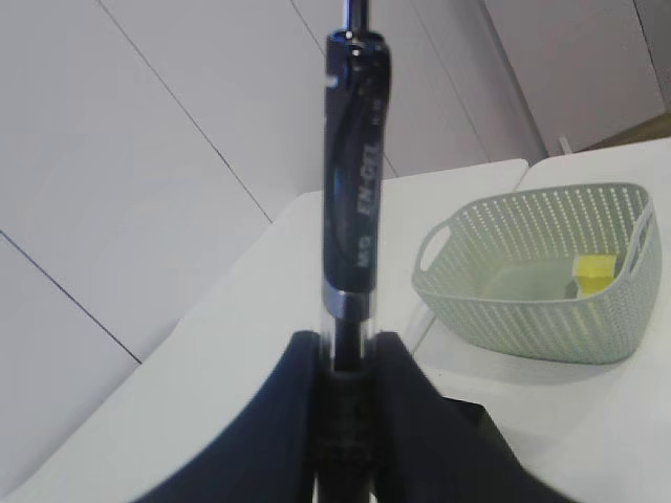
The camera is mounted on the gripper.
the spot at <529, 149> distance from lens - 186.9 centimeters
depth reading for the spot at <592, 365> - 44.7 centimeters
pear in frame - no
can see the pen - yes
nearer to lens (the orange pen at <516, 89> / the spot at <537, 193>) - not in this picture
